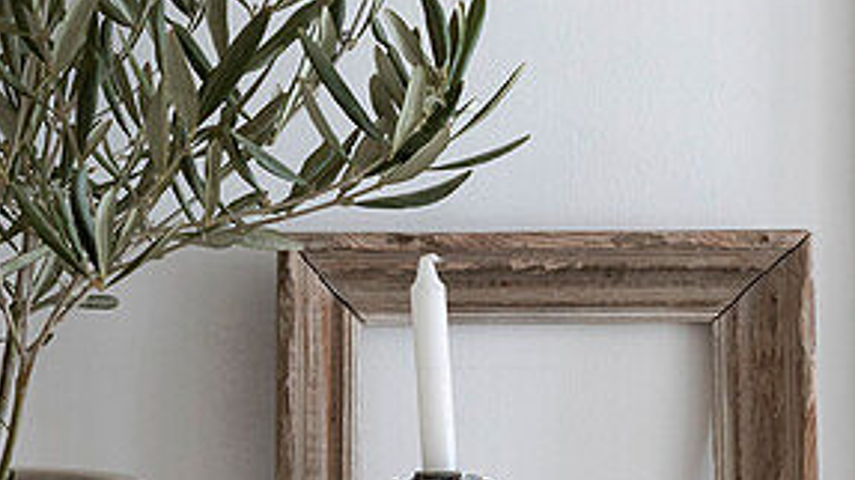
If you measured the white taper candle seen at x=433, y=371 with a tape, what would you get along its longest side? Answer in centimetres. No need to be exact. Answer: 10
